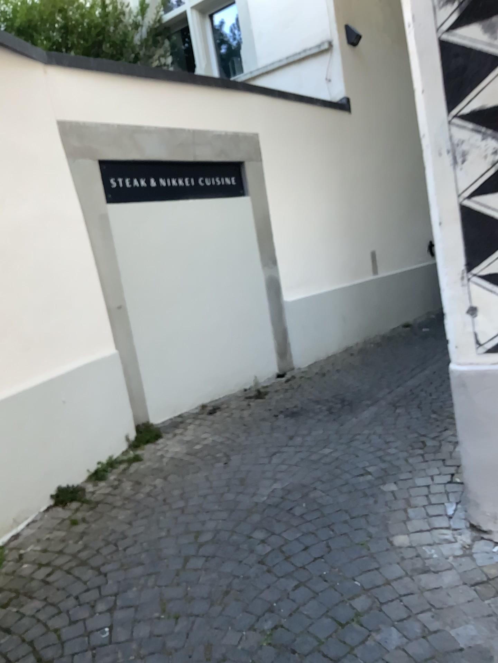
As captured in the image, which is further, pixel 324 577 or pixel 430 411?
pixel 430 411

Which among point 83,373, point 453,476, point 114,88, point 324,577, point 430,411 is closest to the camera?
point 324,577

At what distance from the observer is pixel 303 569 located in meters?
2.06

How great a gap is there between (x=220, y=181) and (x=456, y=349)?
3.10 m

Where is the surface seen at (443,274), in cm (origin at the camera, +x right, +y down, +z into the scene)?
(70, -18, 201)

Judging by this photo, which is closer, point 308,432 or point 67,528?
point 67,528

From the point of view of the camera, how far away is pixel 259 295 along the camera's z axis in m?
4.91

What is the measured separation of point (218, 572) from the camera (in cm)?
212

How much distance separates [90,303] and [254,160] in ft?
7.11

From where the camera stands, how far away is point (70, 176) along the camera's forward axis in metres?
3.49

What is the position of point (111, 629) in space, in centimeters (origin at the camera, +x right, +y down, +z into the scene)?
(-46, 103, 189)

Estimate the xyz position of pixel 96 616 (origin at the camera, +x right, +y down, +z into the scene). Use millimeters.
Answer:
(-534, 1030, 1968)

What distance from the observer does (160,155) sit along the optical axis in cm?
414

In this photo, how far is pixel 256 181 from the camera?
491 centimetres

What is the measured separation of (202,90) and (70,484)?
3142 millimetres

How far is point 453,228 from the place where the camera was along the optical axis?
1.92 metres

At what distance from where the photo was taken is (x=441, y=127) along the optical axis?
1.87 metres

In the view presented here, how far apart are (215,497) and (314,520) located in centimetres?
56

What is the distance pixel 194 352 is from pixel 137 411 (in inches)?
27.4

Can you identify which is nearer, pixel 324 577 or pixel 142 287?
pixel 324 577

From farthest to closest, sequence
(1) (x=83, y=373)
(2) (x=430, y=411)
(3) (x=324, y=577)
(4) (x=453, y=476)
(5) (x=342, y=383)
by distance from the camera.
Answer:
(5) (x=342, y=383)
(2) (x=430, y=411)
(1) (x=83, y=373)
(4) (x=453, y=476)
(3) (x=324, y=577)

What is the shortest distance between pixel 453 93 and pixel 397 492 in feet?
5.45

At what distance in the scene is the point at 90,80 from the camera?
368cm
